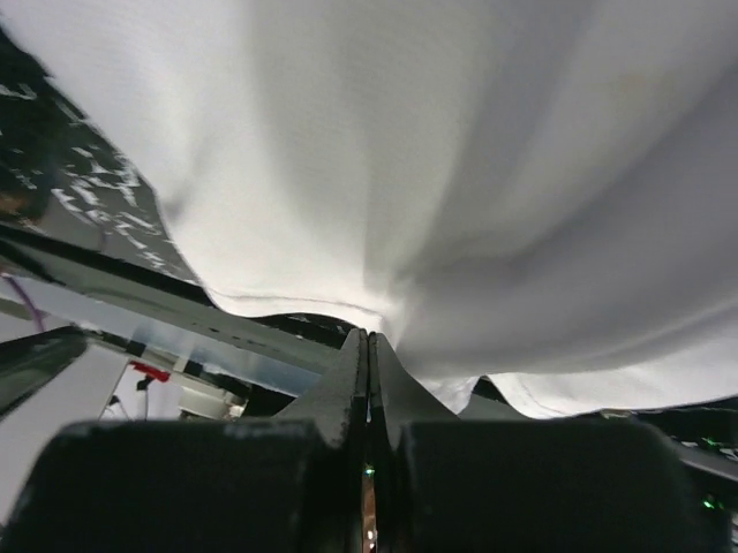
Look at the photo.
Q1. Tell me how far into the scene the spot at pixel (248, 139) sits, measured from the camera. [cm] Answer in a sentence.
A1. The spot at pixel (248, 139) appears at a camera distance of 9.1 centimeters.

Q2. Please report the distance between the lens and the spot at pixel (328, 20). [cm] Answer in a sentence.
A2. The spot at pixel (328, 20) has a depth from the camera of 6.2 centimeters.

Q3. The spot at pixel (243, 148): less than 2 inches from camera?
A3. no

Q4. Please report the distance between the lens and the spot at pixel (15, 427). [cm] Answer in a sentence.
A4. The spot at pixel (15, 427) sits 183.8 centimeters from the camera.

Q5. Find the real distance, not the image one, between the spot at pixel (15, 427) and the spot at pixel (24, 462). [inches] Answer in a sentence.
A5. The distance from the spot at pixel (15, 427) to the spot at pixel (24, 462) is 5.8 inches.

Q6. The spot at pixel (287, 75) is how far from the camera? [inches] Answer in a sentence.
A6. The spot at pixel (287, 75) is at a depth of 2.9 inches.

